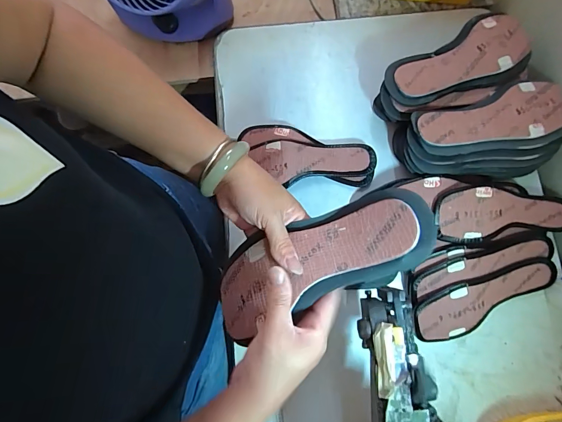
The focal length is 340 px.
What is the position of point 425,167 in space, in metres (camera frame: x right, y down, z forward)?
(0.215, -0.065, 0.492)

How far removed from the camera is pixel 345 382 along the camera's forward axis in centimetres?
51.6

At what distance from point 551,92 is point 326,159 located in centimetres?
34.4

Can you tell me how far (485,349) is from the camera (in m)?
0.506

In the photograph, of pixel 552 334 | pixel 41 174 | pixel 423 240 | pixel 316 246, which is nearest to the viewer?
pixel 41 174

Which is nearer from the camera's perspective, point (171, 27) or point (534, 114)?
point (534, 114)

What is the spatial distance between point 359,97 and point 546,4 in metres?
0.319

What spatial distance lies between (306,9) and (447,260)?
537 millimetres

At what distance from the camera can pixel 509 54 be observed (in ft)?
1.547

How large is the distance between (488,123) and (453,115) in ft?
0.160

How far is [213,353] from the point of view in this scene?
52.7cm

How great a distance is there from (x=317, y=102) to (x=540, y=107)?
1.086ft

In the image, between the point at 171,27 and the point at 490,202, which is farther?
the point at 171,27

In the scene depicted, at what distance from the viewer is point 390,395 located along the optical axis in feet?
1.102

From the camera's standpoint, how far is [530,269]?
488 millimetres

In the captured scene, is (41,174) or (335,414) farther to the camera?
(335,414)

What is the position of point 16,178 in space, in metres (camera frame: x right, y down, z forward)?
(-0.123, -0.016, 0.170)

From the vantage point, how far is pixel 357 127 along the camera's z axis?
1.840 ft

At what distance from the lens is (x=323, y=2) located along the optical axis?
65.4 centimetres

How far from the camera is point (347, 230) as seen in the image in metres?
0.326

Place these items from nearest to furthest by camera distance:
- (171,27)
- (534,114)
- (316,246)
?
(316,246) < (534,114) < (171,27)

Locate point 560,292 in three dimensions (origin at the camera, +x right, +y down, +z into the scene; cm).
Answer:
(40.6, 11.8, 47.8)

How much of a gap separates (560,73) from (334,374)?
56.8cm
